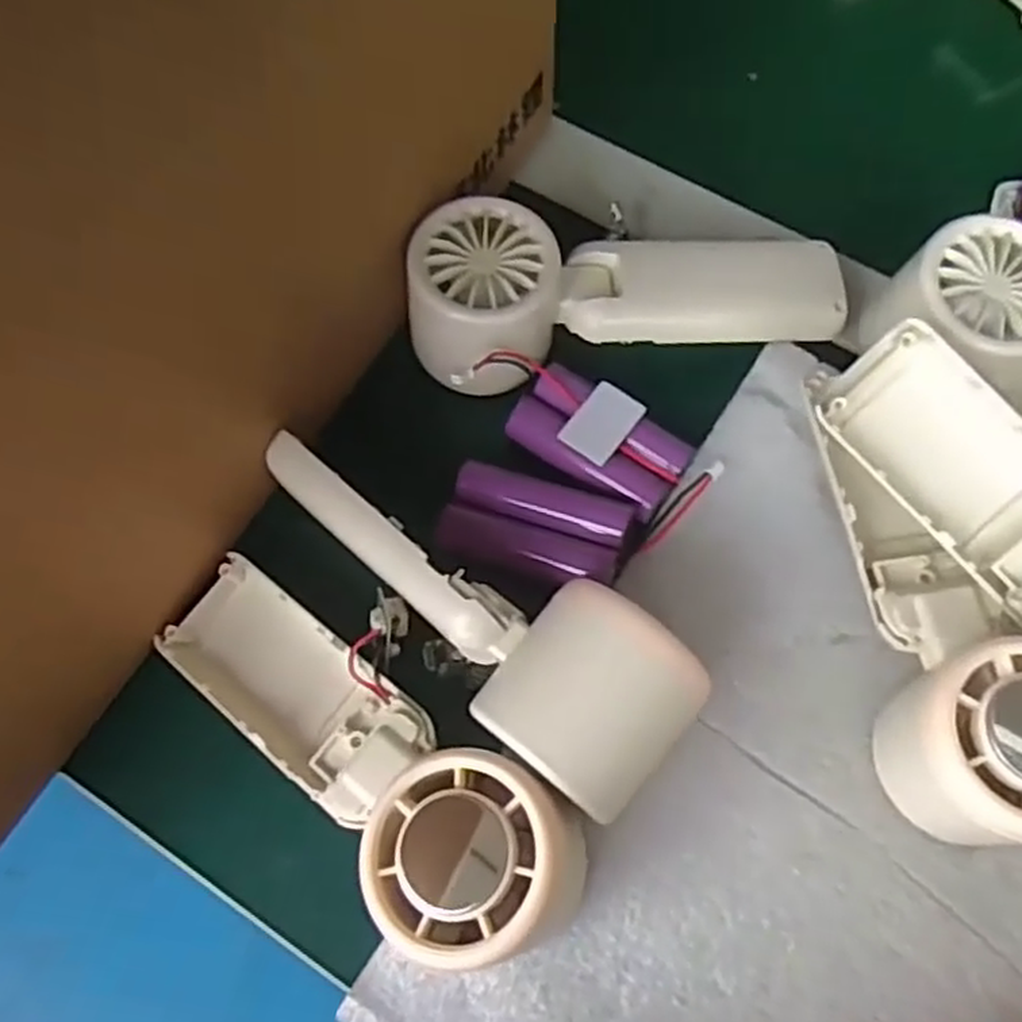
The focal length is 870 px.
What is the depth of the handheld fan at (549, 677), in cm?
28.0
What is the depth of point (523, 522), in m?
0.306
